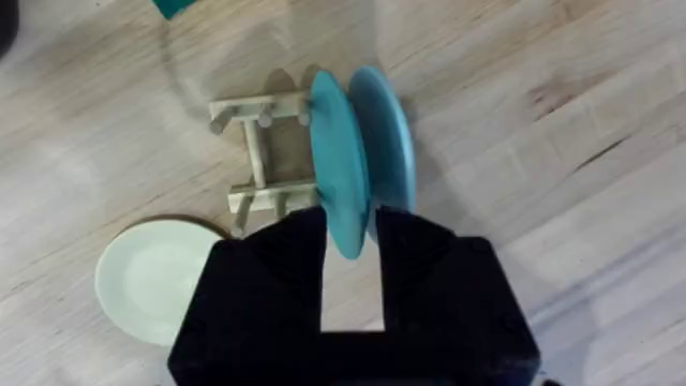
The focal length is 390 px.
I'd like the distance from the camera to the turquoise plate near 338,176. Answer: 23.1 cm.
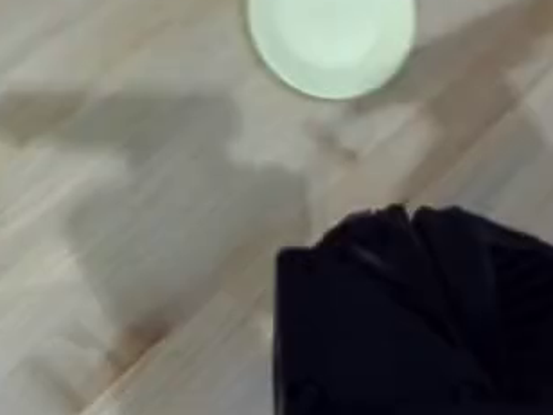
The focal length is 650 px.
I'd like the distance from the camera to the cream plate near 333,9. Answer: 43.1 cm.
